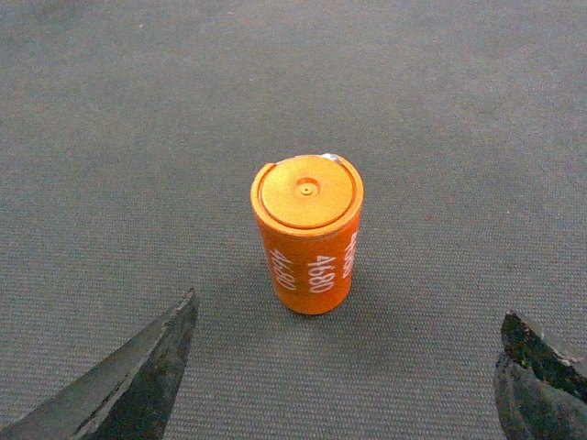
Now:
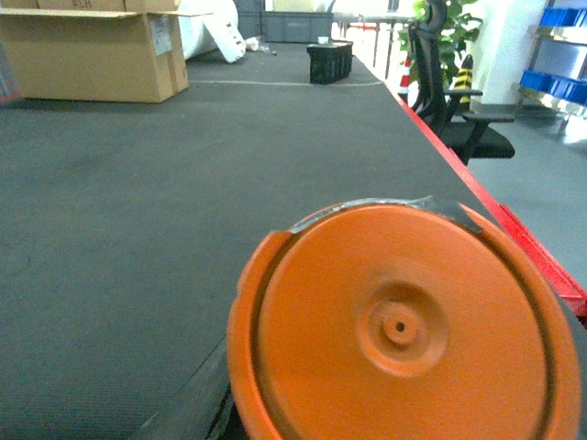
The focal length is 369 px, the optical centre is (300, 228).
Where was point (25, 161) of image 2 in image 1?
out of view
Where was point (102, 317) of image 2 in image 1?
[114, 308]
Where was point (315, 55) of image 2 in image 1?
out of view
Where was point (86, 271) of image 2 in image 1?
[80, 204]
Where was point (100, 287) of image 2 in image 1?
[106, 239]
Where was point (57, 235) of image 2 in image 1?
[29, 129]
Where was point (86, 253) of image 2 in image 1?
[78, 166]
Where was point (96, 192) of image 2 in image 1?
[87, 50]
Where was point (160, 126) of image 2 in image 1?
out of view
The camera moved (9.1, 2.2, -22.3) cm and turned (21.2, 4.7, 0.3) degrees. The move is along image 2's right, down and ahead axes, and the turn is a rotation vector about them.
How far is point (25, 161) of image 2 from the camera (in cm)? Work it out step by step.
Match in image 1: out of view, so can't triangulate
Depth: about 78.1 cm
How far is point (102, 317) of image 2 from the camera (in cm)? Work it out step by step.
Match in image 1: (114, 308)
Lens distortion: small
With the camera's turn undone = (114, 308) rotated by (-21.2, -4.7, -0.3) degrees = (37, 482)
Parallax in y = 482 - 317 = 165 px
Pixels from centre = 482 - 228 = 254 px
Depth = (focal length * move down - pixels from centre * move ahead) / parallax = (369 * 2.2 - 254 * (-22.3)) / 165 = (811.8 - (-5664.2)) / 165 = 6476 / 165 = 39.2 cm
